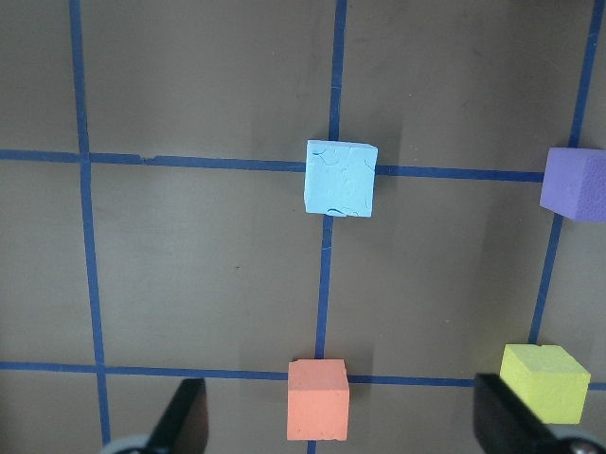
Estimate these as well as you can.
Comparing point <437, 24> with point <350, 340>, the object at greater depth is point <350, 340>.
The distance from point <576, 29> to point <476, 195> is 6.9 inches.
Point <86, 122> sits 16.7 inches from the camera.
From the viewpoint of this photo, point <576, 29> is 16.0 inches away.
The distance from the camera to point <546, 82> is 16.5 inches.
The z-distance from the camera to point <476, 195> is 17.6 inches.
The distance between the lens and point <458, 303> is 18.8 inches.
